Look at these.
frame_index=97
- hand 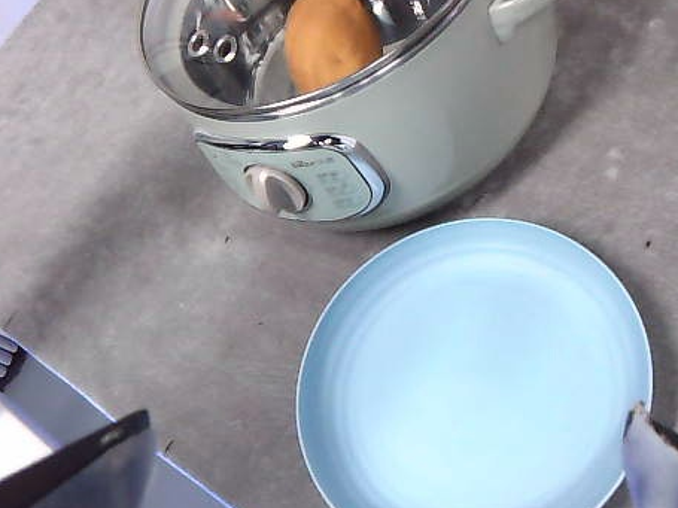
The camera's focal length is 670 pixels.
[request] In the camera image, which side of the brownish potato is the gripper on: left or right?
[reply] right
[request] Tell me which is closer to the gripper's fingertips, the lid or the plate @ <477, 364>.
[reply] plate
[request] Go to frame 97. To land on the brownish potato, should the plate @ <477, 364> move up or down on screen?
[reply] up
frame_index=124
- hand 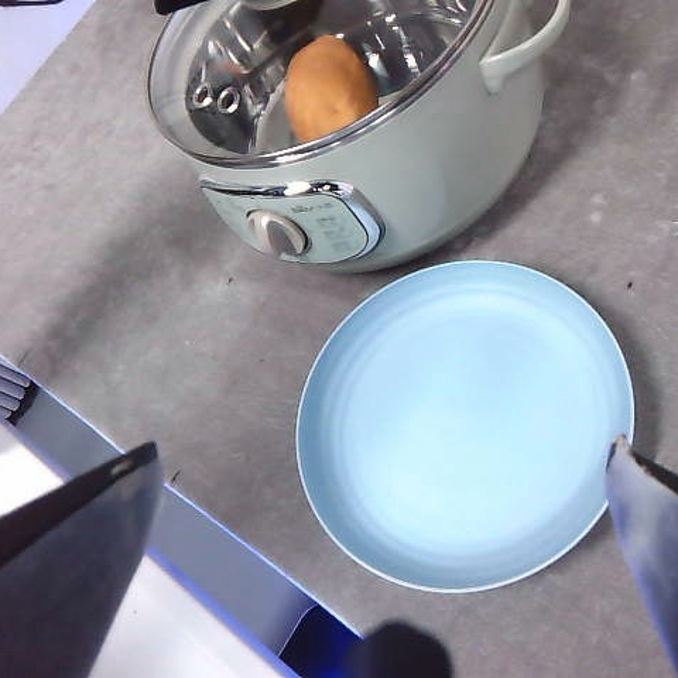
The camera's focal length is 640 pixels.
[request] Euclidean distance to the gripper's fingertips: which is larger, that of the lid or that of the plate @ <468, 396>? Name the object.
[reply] lid
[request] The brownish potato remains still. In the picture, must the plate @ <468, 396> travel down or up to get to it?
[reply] up
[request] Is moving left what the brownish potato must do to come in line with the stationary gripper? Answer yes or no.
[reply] no
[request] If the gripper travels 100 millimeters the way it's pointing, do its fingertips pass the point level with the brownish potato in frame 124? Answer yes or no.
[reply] no
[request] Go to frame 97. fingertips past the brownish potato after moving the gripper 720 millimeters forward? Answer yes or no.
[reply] yes
